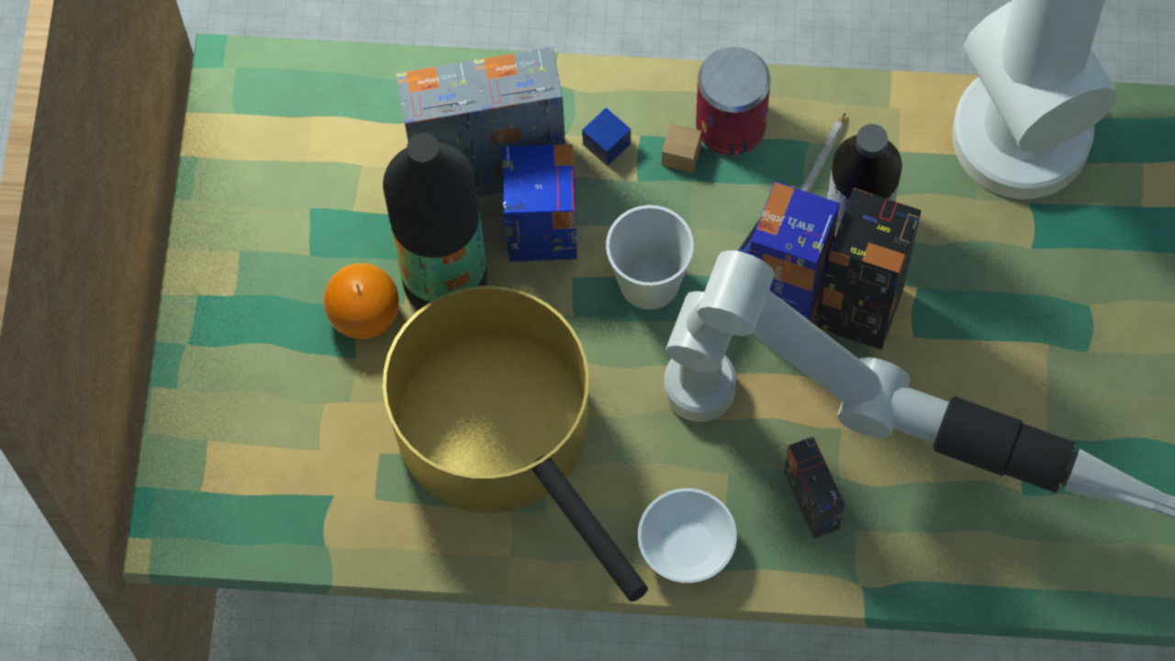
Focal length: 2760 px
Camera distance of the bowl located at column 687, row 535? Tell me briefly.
The depth is 2.73 metres.
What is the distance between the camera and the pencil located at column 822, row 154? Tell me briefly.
Around 2.88 metres.
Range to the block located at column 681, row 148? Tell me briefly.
2.86 metres or so.
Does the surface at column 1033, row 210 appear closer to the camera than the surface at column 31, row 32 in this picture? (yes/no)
No
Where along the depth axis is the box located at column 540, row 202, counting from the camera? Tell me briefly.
That's 2.74 metres.
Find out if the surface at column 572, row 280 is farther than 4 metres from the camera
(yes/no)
No
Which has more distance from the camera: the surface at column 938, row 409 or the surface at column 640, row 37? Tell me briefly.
The surface at column 640, row 37 is further.
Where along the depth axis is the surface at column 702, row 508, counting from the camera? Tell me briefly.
Close to 2.73 metres.
